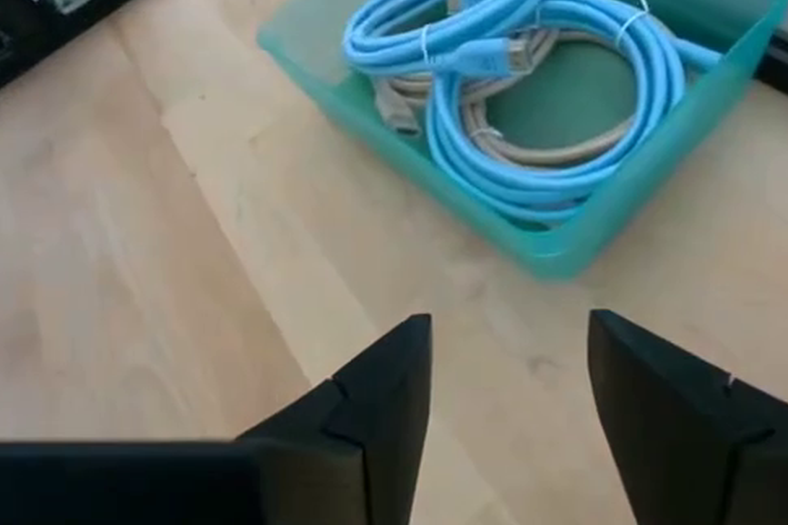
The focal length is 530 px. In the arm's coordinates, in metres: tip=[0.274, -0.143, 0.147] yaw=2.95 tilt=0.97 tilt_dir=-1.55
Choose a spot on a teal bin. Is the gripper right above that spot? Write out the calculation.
Teal bin: at (675, 132)
Where the gripper would land: (583, 462)
Offset right in the image ~ 0.064 m
Offset up in the image ~ 0.130 m
Image right, in the arm's axes = (cos(yaw), sin(yaw)) = (cos(2.95), sin(2.95)) = (-0.982, 0.190)
Image up, in the arm's axes = (-sin(yaw), cos(yaw)) = (-0.190, -0.982)
Move = offset right * image right + offset up * image up = 0.064 * (-0.982, 0.190) + 0.130 * (-0.190, -0.982) = (-0.088, -0.115) m
Target = tip + move = (0.274, -0.143) + (-0.088, -0.115) = (0.186, -0.258) m
Length of the move = sqrt((-0.088)**2 + (-0.115)**2) = 0.145 m
Lined up (within 0.02 m)? 0.145 >= 0.02, so no
